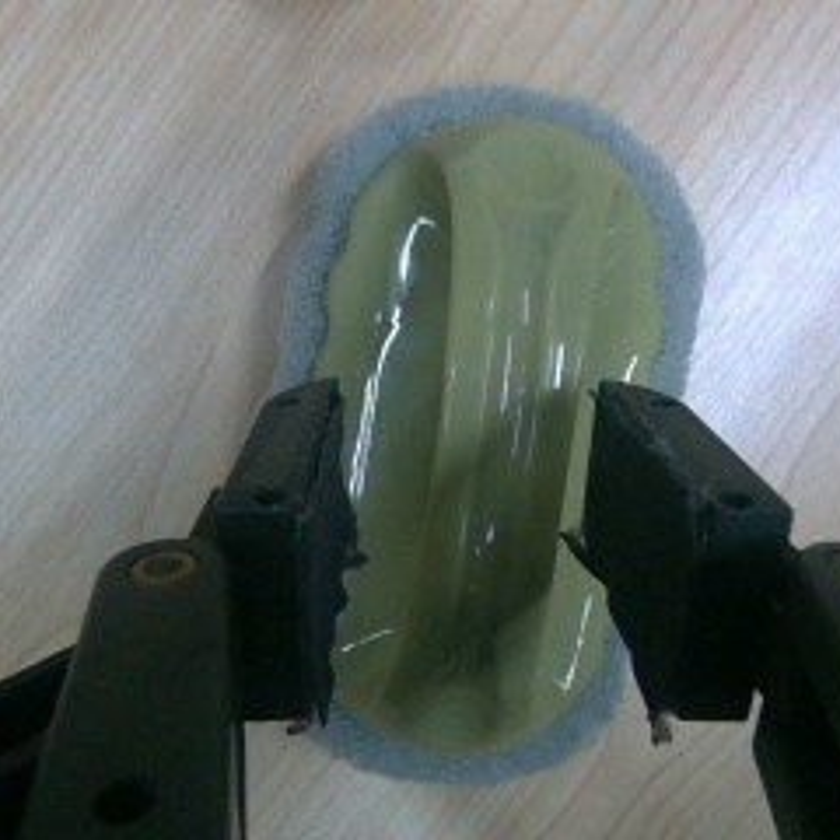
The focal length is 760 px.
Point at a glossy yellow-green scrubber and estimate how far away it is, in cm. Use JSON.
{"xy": [498, 274], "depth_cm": 12.3}
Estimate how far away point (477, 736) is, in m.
0.13
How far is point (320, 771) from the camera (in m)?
0.17
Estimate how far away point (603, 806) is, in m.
0.17
